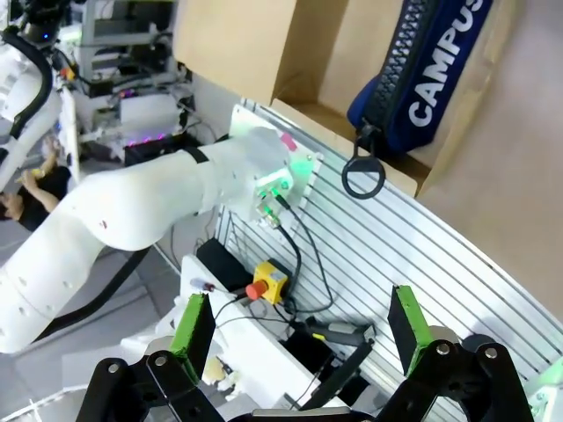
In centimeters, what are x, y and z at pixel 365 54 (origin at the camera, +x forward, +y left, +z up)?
(32.1, -9.4, 18.1)

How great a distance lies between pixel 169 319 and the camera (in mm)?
888

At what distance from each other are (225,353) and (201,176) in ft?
2.061

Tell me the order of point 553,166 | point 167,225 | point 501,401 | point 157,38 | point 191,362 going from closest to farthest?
point 501,401 < point 191,362 < point 553,166 < point 167,225 < point 157,38

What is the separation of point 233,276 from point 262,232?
0.168m

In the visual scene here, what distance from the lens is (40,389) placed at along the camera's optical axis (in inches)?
91.23

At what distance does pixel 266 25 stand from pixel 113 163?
2277 mm

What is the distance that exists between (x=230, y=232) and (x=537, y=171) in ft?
2.386

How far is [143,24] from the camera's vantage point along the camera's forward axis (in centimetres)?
177.6

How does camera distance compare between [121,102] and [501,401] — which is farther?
[121,102]

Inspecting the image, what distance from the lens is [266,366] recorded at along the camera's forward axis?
777 millimetres

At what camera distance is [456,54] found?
242mm

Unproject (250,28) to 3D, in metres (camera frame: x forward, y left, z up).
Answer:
(0.309, 0.034, 0.206)

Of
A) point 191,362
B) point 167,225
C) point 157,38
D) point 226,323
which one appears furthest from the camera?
point 157,38

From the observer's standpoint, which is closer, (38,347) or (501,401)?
(501,401)

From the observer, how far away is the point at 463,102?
20.8 cm

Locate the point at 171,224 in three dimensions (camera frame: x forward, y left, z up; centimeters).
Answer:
(46.6, 16.5, -1.1)

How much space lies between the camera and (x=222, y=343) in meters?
0.890

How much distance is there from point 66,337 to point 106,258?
3.432 ft

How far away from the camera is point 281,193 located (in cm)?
63.9

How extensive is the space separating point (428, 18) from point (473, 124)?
127mm

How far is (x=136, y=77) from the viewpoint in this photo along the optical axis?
69.15 inches

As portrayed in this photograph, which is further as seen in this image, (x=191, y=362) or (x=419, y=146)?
(x=419, y=146)
